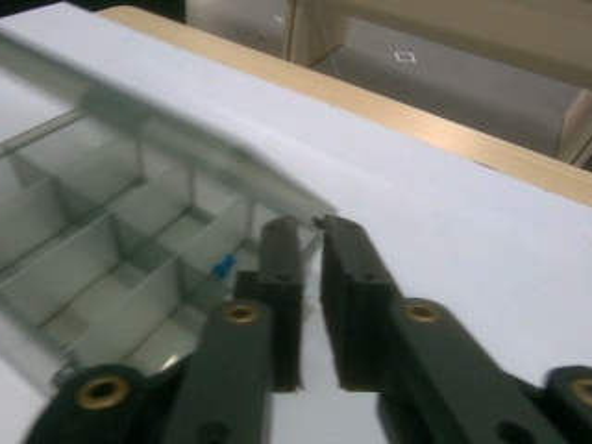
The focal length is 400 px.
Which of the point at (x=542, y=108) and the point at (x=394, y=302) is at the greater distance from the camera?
the point at (x=542, y=108)

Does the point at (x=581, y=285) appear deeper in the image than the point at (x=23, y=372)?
yes

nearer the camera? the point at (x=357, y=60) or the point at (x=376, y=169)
the point at (x=376, y=169)

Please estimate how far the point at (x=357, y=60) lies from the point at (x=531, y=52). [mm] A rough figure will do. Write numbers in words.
eight hundred forty-two millimetres

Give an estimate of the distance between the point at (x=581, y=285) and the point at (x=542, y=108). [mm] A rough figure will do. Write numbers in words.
one thousand nine hundred forty-five millimetres

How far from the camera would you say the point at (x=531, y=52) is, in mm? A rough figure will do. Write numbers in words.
one thousand three hundred twenty-seven millimetres

